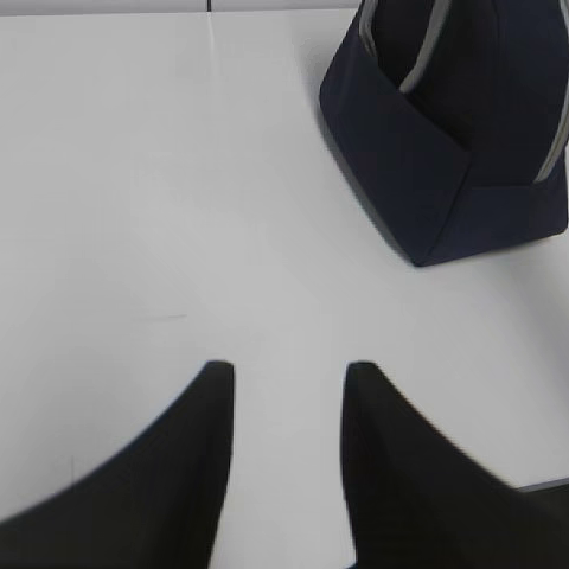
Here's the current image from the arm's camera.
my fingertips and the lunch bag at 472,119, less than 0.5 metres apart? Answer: Yep.
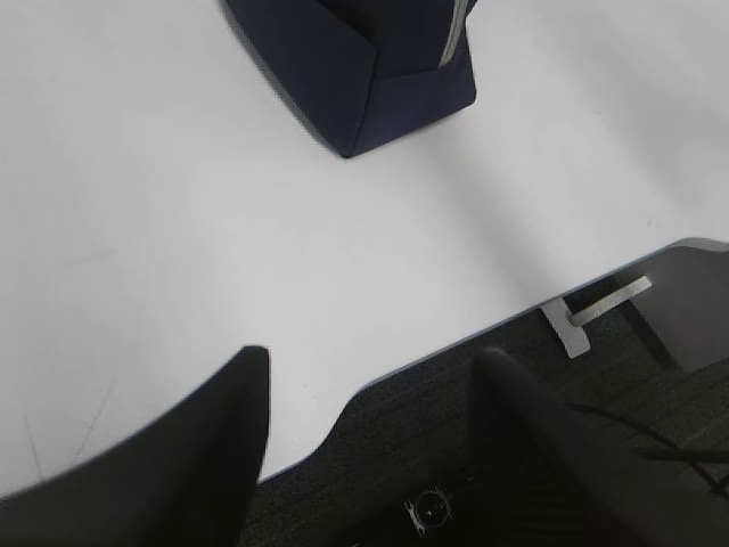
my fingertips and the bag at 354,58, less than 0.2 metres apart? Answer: Nope.
